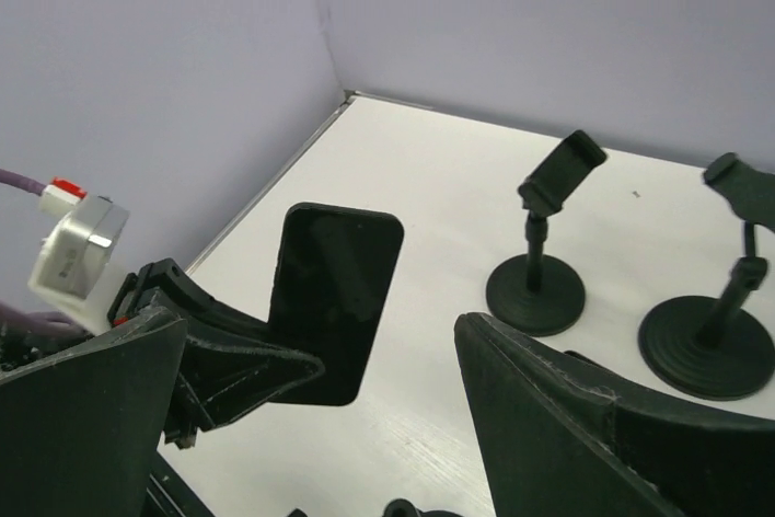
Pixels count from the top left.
<question>Determine the axial distance between the fingertips and the phone seen at (x=338, y=297). Report lengths in meters. Reply in plain English.</question>
<answer>About 0.086 m.</answer>
<question>Does reaching the phone seen at (x=338, y=297) mean moving the hand left or right? Reply in plain English.</question>
<answer>The phone seen at (x=338, y=297)? right.</answer>
